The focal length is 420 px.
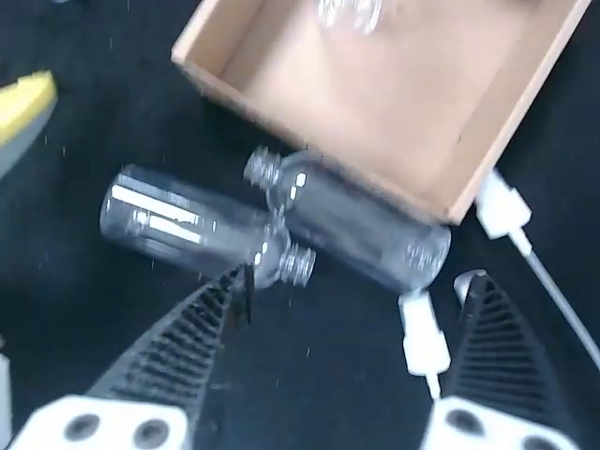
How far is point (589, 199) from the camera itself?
24.4 cm

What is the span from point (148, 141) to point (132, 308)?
98mm

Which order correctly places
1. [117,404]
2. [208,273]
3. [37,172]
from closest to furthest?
1. [117,404]
2. [208,273]
3. [37,172]

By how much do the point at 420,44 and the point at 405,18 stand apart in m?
0.017

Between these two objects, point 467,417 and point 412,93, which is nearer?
point 467,417

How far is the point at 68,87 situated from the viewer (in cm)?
24.9

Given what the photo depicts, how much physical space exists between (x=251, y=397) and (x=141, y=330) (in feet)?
0.248

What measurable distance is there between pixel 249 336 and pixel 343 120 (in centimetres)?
13.6

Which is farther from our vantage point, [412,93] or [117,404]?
[412,93]

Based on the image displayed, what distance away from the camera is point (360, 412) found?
24.7 centimetres

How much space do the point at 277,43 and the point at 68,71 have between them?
122 millimetres

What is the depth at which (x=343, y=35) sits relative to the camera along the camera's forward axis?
246 mm

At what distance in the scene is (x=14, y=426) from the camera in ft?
0.820

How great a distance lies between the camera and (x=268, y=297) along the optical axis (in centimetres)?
24.8

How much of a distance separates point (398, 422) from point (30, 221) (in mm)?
244

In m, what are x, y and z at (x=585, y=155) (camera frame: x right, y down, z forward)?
(0.166, -0.037, 0.243)

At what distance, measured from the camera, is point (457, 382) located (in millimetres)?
88

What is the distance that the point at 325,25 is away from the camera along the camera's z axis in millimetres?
246

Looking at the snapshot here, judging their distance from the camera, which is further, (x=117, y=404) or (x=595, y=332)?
(x=595, y=332)

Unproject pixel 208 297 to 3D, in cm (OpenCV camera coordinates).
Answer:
(-2.0, 1.9, 10.2)

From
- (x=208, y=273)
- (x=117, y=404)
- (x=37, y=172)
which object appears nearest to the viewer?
(x=117, y=404)

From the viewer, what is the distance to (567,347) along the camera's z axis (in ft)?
0.805

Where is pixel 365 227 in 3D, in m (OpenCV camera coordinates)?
(0.035, 0.004, 0.211)
